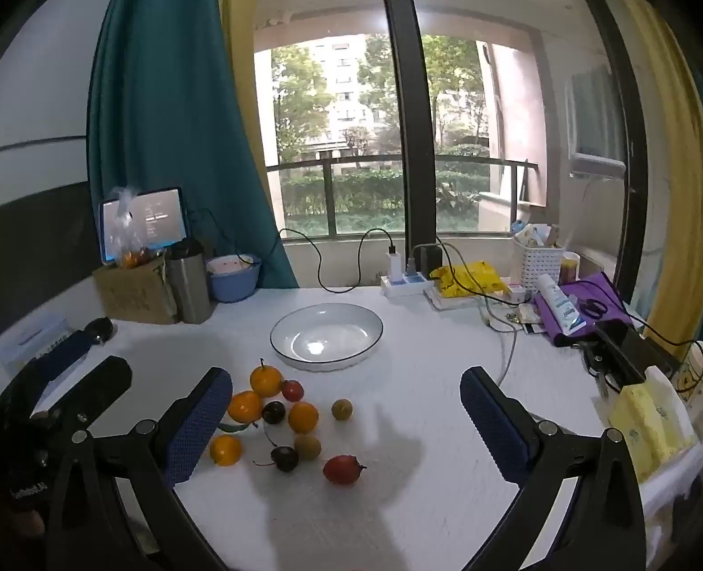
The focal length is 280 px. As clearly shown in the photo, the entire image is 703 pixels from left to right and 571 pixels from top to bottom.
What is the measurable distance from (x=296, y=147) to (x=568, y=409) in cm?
212.7

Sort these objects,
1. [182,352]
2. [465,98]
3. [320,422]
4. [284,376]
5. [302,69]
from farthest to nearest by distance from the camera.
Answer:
[465,98], [302,69], [182,352], [284,376], [320,422]

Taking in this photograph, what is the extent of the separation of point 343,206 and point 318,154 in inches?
17.65

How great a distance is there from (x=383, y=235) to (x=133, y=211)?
5.848ft

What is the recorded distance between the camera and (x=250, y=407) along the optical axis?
273 millimetres

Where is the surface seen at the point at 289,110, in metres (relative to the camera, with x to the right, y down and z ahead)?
(-0.458, -1.316, 1.743)

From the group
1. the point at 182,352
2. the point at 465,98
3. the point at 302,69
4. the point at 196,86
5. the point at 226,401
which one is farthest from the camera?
the point at 465,98

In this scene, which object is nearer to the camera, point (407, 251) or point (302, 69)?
point (407, 251)

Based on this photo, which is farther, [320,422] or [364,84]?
[364,84]

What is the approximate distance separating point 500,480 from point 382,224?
2037mm

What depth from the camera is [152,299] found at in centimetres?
47.2

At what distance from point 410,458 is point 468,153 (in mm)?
2268

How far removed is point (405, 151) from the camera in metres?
0.635

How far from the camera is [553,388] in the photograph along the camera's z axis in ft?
0.887

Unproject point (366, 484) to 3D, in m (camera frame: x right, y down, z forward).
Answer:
(0.015, 0.185, 0.209)

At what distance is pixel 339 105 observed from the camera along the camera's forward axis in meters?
1.713

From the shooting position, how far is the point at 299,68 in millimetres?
1584

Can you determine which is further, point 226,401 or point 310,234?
point 310,234

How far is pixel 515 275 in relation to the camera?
20.77 inches

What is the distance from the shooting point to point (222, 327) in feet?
1.616

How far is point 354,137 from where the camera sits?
1.810 metres

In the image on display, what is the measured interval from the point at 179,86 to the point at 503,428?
0.841m

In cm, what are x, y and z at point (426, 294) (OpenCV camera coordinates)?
(15.7, 1.9, 56.2)
